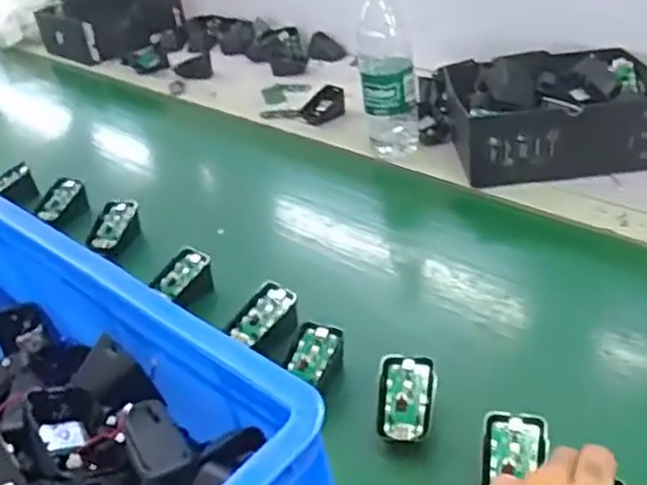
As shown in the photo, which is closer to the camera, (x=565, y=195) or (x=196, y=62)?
(x=565, y=195)

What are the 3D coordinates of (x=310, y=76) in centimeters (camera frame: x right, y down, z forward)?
(-2.2, -29.6, 124.3)

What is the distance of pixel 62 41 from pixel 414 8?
2.524 ft

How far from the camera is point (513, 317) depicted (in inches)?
25.17

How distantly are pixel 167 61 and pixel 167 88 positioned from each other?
0.425ft

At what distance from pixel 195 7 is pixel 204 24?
0.217 m

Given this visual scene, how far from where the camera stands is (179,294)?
717 mm

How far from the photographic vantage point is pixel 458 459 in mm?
597

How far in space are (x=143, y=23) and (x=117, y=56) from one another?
0.289 ft

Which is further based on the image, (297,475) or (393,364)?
(393,364)

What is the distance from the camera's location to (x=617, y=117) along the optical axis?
29.60 inches

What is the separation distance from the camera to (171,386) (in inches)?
19.54

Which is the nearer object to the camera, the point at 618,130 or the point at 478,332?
the point at 478,332

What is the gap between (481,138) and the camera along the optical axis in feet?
2.555

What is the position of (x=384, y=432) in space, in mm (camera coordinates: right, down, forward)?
(46, 143, 525)

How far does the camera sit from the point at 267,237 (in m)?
1.467

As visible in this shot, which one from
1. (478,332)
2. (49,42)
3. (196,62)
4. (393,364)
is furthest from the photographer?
(49,42)

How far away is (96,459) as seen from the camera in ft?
1.458

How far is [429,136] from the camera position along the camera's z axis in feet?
3.076

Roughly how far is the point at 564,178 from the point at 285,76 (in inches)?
23.53

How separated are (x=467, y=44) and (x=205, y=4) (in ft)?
2.478

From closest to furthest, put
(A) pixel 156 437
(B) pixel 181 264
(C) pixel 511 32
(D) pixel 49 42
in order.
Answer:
(A) pixel 156 437 → (B) pixel 181 264 → (C) pixel 511 32 → (D) pixel 49 42

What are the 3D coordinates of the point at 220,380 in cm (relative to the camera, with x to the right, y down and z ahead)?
(-6.3, 8.6, 44.2)
